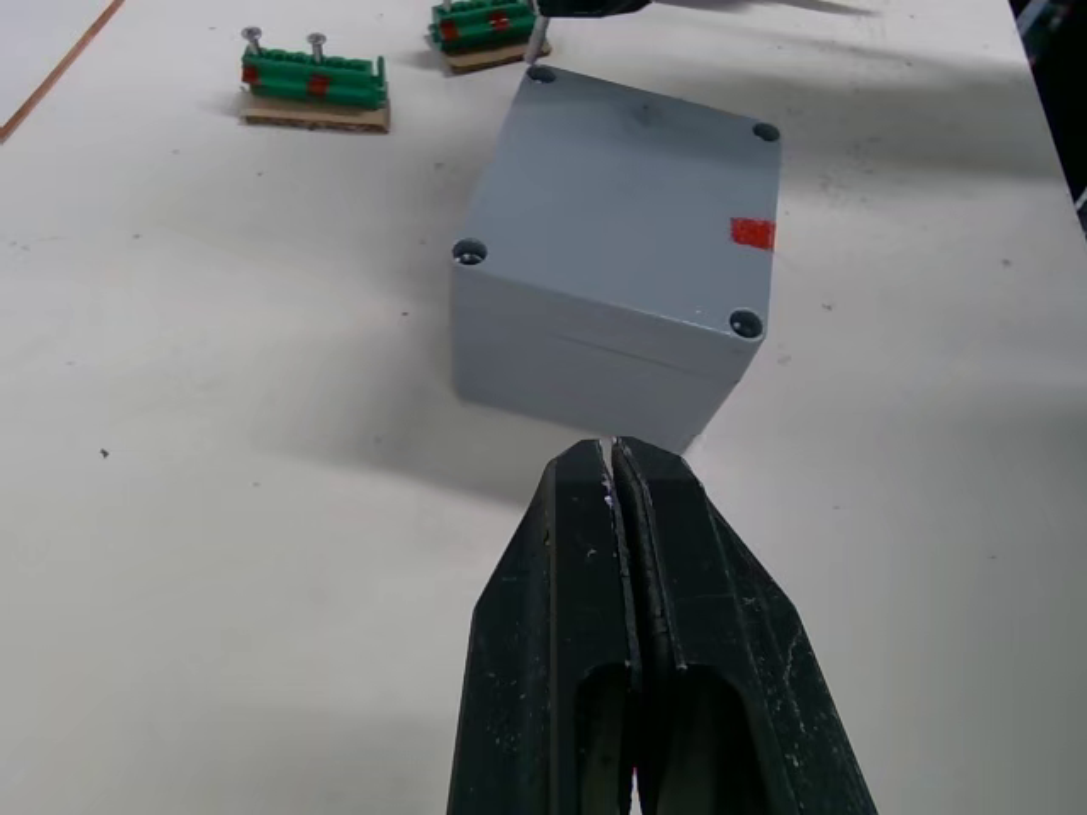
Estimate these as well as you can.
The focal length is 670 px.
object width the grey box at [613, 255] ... 7 cm.
